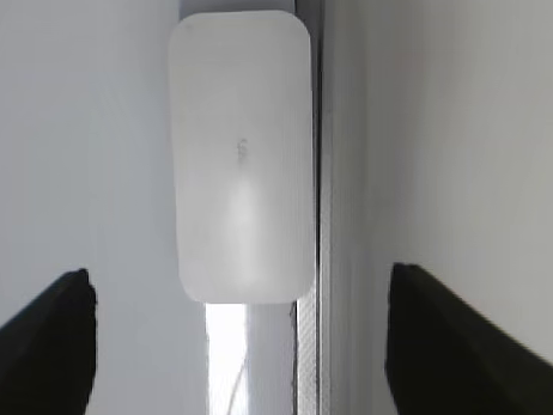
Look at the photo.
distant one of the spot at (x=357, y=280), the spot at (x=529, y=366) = The spot at (x=357, y=280).
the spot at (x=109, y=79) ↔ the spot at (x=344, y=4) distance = 4.6 in.
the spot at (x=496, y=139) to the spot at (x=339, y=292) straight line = 4.2 in.
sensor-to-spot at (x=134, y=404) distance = 12.1 in.
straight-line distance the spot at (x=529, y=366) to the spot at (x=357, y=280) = 8.7 in.
